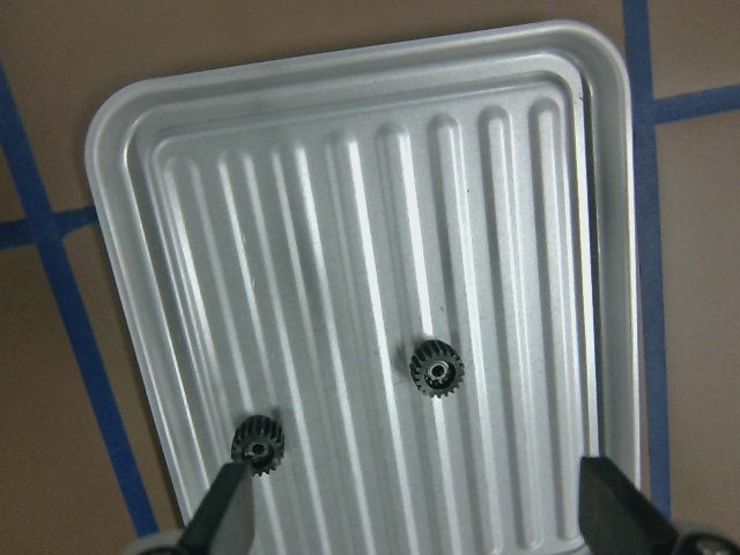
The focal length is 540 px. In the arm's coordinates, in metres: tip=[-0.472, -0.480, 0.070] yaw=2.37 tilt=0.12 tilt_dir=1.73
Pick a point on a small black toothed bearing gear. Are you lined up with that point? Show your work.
Small black toothed bearing gear: pixel (258, 444)
Going straight down, the gripper lands at: (383, 380)
Error right in the image ≈ -0.054 m
Error up in the image ≈ -0.022 m
Image right, in the arm's axes = (cos(yaw), sin(yaw)) = (cos(2.37), sin(2.37)) = (-0.717, 0.697)
Image up, in the arm's axes = (-sin(yaw), cos(yaw)) = (-0.697, -0.717)
Move = error right · image right + error up · image up = -0.054 · (-0.717, 0.697) + (-0.022) · (-0.697, -0.717) = (0.054, -0.022) m
New position = tip + move = (-0.472, -0.480) + (0.054, -0.022) = (-0.418, -0.502) m
Length of the move = √(0.054² + (-0.022)²) = 0.058 m
Lined up (within 0.02 m)? 0.058 ≥ 0.02, so no
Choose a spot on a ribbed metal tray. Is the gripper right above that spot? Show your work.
Ribbed metal tray: pixel (312, 214)
Going straight down, the gripper lands at: (383, 380)
Error right in the image ≈ -0.027 m
Error up in the image ≈ 0.073 m
Image right, in the arm's axes = (cos(yaw), sin(yaw)) = (cos(2.37), sin(2.37)) = (-0.717, 0.697)
Image up, in the arm's axes = (-sin(yaw), cos(yaw)) = (-0.697, -0.717)
Move = error right · image right + error up · image up = -0.027 · (-0.717, 0.697) + 0.073 · (-0.697, -0.717) = (-0.032, -0.071) m
New position = tip + move = (-0.472, -0.480) + (-0.032, -0.071) = (-0.504, -0.551) m
Length of the move = √((-0.032)² + (-0.071)²) = 0.078 m
Lined up (within 0.02 m)? 0.078 ≥ 0.02, so no
